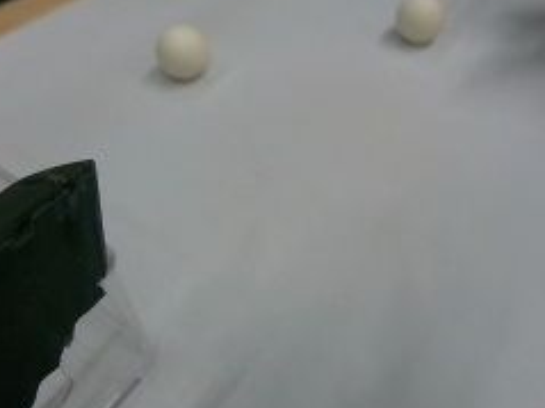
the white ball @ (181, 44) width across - 39 mm.
